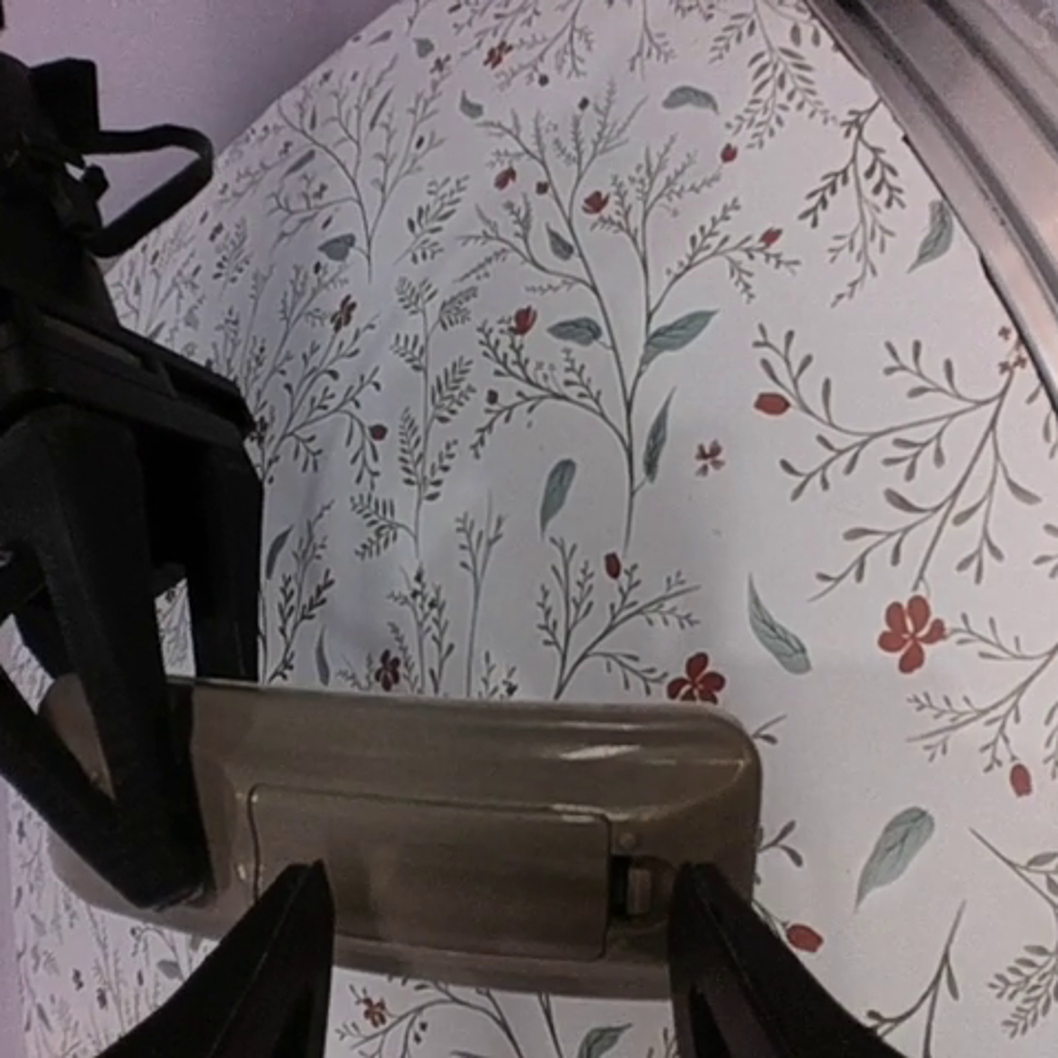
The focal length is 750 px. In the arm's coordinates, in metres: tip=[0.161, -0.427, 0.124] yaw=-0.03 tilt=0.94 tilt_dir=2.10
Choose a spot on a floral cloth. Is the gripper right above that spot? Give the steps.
Floral cloth: at (620, 342)
Going straight down, the gripper lands at: (522, 902)
Gap right in the image ≈ -0.036 m (measured in the arm's xy plane; from this camera angle, the point appears right of the landing spot)
Gap up in the image ≈ 0.159 m
Image right, in the arm's axes = (cos(yaw), sin(yaw)) = (cos(-0.03), sin(-0.03)) = (1.000, -0.030)
Image up, in the arm's axes = (-sin(yaw), cos(yaw)) = (0.030, 1.000)
Move = gap right × image right + gap up × image up = -0.036 × (1.000, -0.030) + 0.159 × (0.030, 1.000) = (-0.031, 0.160) m
Goal = tip + move = (0.161, -0.427) + (-0.031, 0.160) = (0.130, -0.267) m
Length of the move = √((-0.031)² + 0.160²) = 0.163 m
Lined up (within 0.02 m)? 0.163 ≥ 0.02, so no
